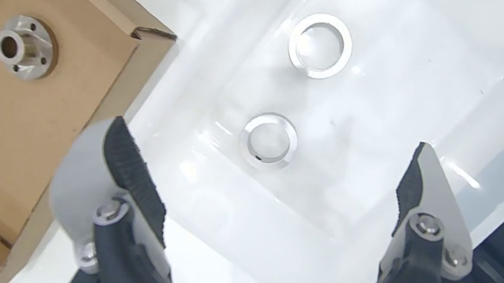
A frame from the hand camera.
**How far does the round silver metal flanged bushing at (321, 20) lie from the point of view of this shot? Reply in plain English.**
Its depth is about 229 millimeters.

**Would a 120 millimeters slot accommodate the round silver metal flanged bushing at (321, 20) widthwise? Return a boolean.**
True

